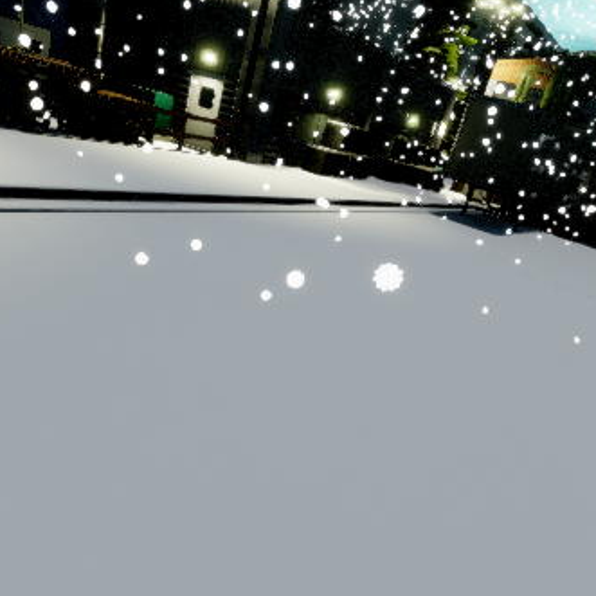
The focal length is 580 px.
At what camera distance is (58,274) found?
21.3 ft

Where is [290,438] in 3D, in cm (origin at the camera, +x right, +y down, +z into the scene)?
(-6, 112, 445)

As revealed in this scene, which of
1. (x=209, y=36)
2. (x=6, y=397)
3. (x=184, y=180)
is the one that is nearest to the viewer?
(x=6, y=397)

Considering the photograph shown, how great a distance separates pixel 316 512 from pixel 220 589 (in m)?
0.98

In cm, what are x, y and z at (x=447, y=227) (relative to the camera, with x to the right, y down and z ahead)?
(490, -223, 1970)

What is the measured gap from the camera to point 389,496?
406 cm

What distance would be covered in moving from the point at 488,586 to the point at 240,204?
10927 mm

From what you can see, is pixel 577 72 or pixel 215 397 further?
pixel 577 72

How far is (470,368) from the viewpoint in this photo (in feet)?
23.5

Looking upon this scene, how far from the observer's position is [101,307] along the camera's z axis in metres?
5.93

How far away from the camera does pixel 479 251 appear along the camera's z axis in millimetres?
16602

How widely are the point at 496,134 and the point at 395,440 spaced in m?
18.4

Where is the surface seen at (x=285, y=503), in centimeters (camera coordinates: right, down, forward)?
(-9, 136, 367)

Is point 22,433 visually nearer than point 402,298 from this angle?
Yes

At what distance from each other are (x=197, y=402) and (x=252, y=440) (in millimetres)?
621

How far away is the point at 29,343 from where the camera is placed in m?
4.80

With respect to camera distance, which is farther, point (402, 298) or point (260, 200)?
point (260, 200)

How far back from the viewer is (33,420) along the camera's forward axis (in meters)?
3.78

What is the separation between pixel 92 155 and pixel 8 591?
12.2m

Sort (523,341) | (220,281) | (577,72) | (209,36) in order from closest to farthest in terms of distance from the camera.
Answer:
(220,281)
(523,341)
(209,36)
(577,72)

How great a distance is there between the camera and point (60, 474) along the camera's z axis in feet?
11.0

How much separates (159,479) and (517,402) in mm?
4430

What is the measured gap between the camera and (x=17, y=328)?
16.3 ft
